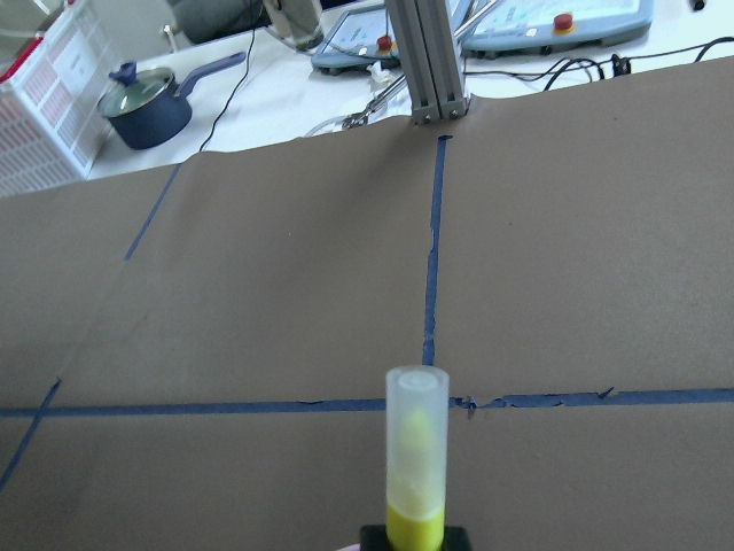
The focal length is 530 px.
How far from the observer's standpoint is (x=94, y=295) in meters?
0.643

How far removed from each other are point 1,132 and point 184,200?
0.509 m

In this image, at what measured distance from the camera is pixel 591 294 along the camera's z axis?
432mm

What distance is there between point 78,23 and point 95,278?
2.518 feet

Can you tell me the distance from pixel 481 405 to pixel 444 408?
271 millimetres

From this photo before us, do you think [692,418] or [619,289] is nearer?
[692,418]

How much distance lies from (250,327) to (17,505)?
0.256 meters

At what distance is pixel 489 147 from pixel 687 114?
19.7 centimetres

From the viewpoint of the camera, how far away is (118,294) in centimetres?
63.0

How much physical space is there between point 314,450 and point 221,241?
31.1 centimetres

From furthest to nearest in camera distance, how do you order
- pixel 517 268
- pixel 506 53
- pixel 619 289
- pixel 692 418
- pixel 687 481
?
pixel 506 53, pixel 517 268, pixel 619 289, pixel 692 418, pixel 687 481

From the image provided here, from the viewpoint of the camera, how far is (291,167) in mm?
694

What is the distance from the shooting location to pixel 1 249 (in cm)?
79.4

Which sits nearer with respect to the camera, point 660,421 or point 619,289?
point 660,421

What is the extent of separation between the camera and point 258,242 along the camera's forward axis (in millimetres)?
611

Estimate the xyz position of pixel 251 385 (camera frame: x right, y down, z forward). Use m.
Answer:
(-0.105, 0.101, 0.479)

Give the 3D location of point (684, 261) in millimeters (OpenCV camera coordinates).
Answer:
(253, -10, 425)

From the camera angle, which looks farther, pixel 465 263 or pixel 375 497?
pixel 465 263

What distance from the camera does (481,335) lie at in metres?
0.438

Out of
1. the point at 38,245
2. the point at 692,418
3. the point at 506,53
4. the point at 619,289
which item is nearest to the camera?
the point at 692,418

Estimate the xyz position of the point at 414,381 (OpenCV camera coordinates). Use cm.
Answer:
(1.2, 2.9, 14.3)

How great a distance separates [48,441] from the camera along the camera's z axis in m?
0.511

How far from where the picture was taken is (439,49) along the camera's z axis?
578 millimetres
